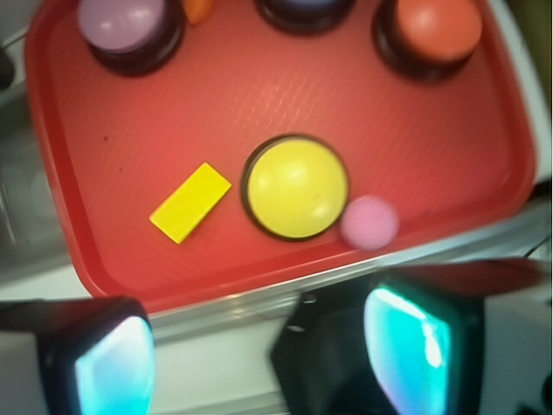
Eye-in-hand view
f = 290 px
**Question:** Quick check: width of the cube at column 191, row 202 in centimetres?
**Answer:** 3.1

**Question:** how long is the cube at column 191, row 202
(in centimetres)
**Answer:** 6.4

**Question:** I'd like the distance from the camera to the yellow button at column 296, row 188. (in centimetres)
**Answer:** 20.4

**Question:** How much distance separates the camera from the cube at column 191, row 202 in centimetres?
**Answer:** 22.6

